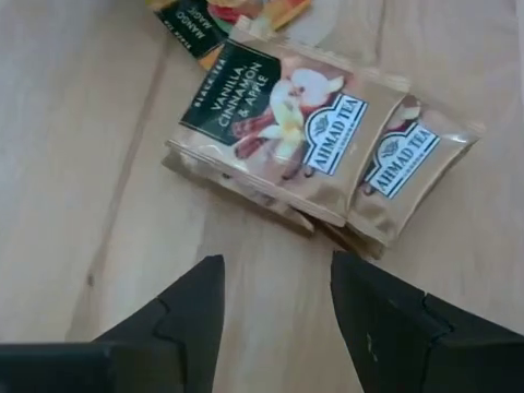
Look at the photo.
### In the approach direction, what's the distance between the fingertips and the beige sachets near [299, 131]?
roughly 37 mm

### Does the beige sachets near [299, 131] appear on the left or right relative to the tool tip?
right

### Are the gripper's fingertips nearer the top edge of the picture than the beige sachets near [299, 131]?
no

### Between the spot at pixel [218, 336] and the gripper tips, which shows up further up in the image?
the gripper tips

